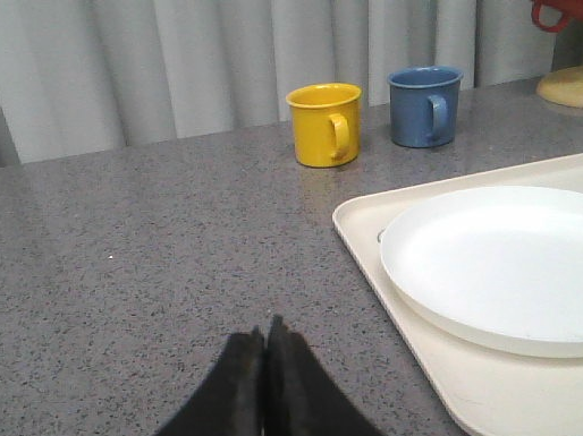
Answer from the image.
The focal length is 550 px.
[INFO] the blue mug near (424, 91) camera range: 56 cm.
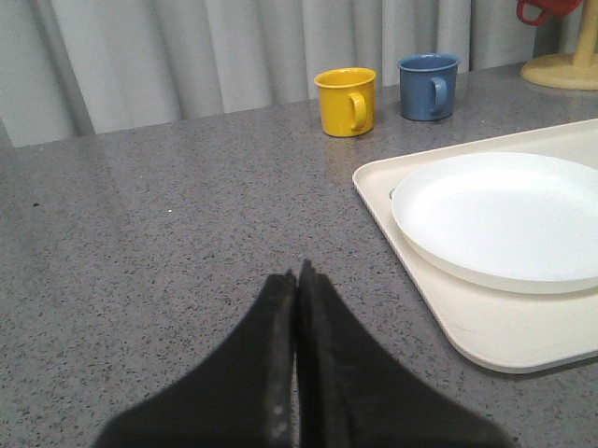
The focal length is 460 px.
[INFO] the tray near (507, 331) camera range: 28 cm.
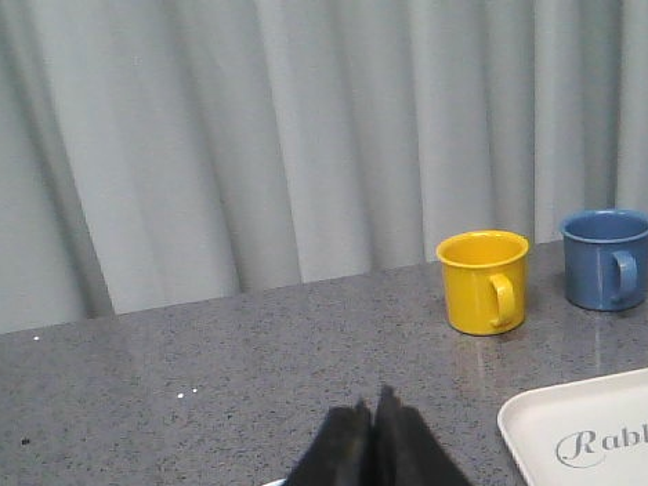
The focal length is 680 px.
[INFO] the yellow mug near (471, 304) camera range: 56 cm.
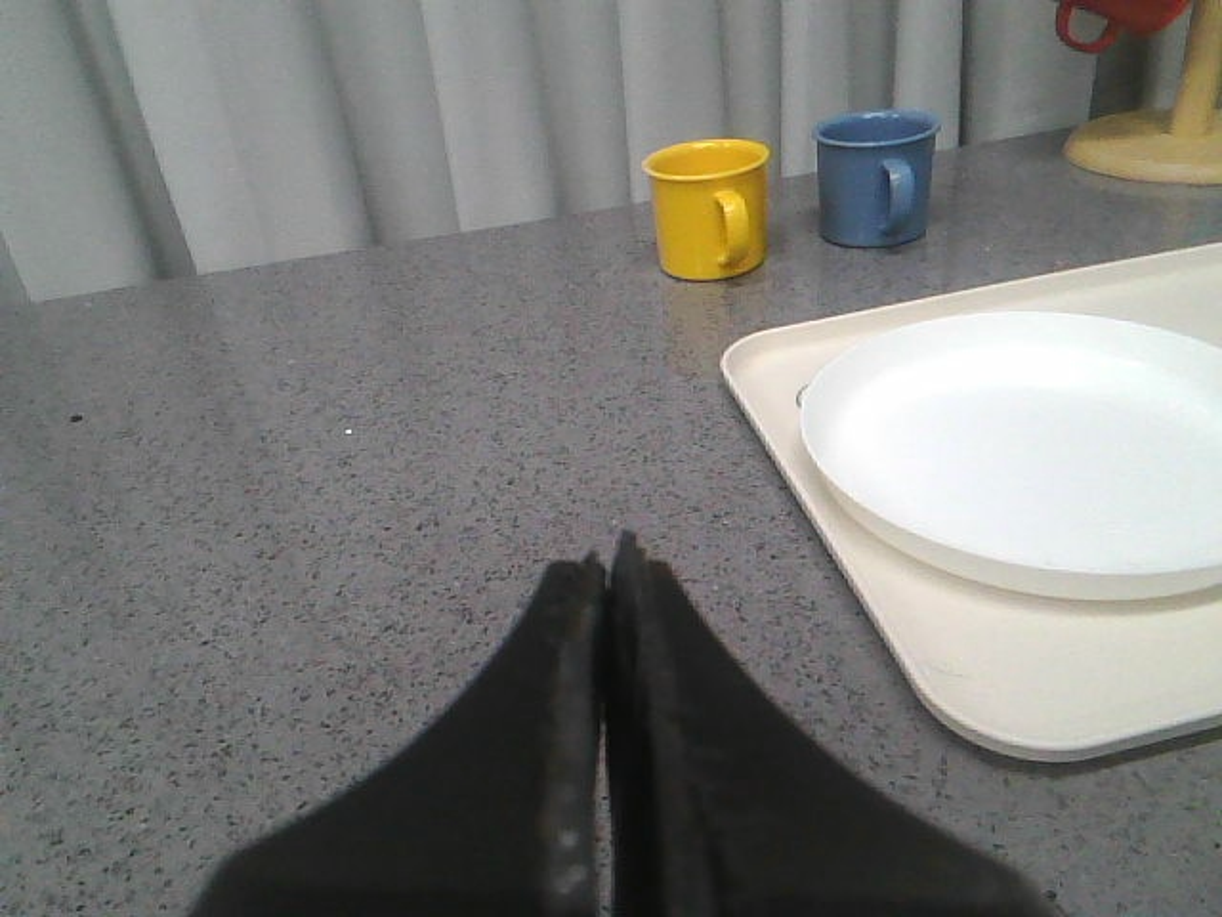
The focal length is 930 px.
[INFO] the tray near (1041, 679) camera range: 28 cm.
